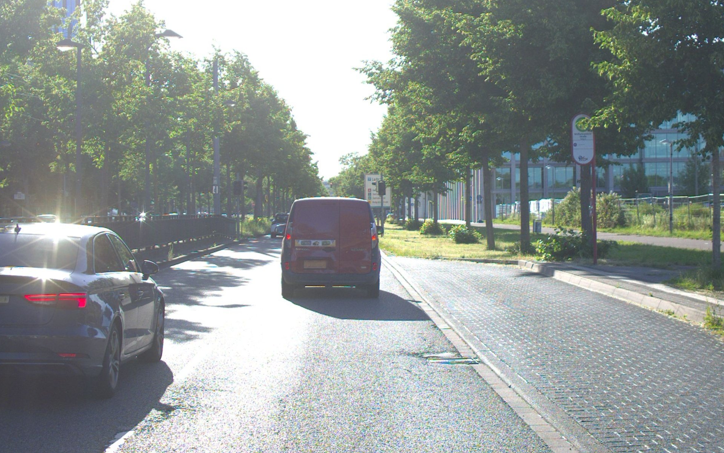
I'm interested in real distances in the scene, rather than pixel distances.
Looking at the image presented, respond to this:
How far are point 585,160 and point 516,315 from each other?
1184 cm

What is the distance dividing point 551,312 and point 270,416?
378 inches

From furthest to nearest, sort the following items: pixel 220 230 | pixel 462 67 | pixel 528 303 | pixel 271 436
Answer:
pixel 220 230, pixel 462 67, pixel 528 303, pixel 271 436

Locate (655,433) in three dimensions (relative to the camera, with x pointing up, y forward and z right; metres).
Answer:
(-1.39, 8.80, 1.99)

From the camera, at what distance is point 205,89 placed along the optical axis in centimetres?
4232

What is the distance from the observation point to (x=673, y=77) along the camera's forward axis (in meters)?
21.7

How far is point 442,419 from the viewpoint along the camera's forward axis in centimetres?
976

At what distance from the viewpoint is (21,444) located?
8458mm

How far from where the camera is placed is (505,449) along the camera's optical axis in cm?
846

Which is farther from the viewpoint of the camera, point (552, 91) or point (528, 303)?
point (552, 91)

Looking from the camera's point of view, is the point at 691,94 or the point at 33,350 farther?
the point at 691,94

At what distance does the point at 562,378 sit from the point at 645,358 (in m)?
1.59

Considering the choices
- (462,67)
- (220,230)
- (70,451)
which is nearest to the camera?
(70,451)

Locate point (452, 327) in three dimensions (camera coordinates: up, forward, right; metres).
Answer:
(-1.35, 17.47, 1.22)

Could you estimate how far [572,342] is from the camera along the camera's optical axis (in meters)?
14.9

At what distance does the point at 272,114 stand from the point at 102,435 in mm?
63141

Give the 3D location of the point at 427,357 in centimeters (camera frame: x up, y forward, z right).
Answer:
(-143, 1424, 72)

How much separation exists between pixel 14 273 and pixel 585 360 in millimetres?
6150

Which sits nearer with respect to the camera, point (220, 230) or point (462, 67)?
point (462, 67)

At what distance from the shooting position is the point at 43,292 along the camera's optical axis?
30.2 feet

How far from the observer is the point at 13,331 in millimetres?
9048

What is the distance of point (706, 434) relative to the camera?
28.8ft

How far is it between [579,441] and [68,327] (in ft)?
12.0
